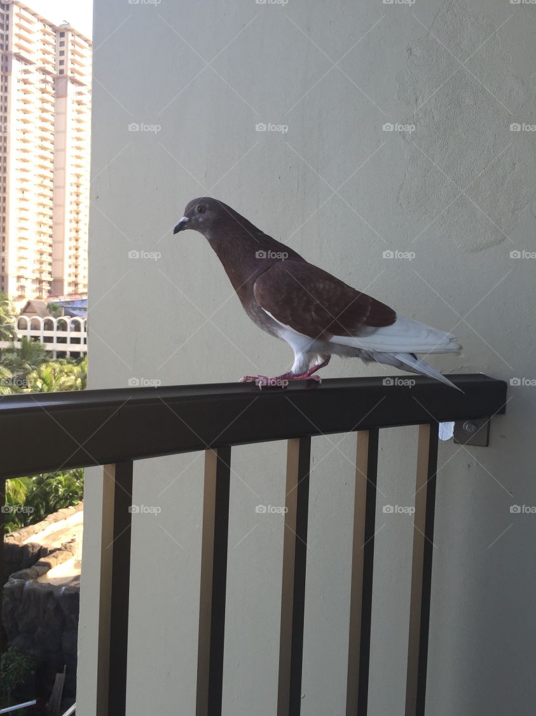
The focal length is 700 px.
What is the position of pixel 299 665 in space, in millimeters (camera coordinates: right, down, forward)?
(39, 382, 874)

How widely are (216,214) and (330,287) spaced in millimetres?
241

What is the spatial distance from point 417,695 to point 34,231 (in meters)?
27.0

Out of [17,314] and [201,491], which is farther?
[17,314]

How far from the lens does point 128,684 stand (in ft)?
6.73

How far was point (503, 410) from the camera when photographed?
1.35 m

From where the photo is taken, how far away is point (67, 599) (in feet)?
52.1

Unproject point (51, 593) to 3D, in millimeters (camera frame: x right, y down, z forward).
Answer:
(-4873, 5301, 15739)

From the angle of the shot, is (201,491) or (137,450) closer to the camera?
(137,450)

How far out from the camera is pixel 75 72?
25.2 meters

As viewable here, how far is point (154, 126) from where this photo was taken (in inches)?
74.9

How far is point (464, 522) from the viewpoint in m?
1.43

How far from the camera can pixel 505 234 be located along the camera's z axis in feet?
4.53

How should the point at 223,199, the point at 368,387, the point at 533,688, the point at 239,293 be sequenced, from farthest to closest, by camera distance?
the point at 223,199
the point at 533,688
the point at 239,293
the point at 368,387

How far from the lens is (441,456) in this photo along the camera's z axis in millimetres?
1441

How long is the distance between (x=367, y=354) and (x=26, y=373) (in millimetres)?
23838

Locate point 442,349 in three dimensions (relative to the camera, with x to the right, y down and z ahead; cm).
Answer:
(25, -1, 101)

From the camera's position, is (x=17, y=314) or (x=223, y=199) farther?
(x=17, y=314)

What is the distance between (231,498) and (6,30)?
27.8 meters

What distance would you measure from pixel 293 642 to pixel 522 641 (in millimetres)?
734

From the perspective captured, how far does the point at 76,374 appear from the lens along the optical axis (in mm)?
23499

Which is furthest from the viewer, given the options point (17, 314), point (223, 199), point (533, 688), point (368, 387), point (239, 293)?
point (17, 314)

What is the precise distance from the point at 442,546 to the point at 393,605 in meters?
0.19
